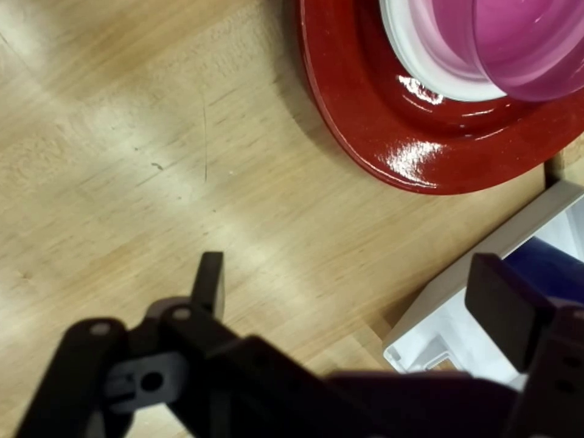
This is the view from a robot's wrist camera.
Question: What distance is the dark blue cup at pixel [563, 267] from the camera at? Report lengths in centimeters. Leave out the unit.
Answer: 33.5

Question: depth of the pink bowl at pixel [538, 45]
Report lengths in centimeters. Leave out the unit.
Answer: 28.0

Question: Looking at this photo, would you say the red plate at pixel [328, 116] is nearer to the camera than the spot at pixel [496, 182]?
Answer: Yes.

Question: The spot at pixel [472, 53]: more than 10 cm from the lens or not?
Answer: Yes.

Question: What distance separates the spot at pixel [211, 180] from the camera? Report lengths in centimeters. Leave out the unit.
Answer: 25.4

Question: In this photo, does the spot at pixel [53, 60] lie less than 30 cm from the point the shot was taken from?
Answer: Yes.

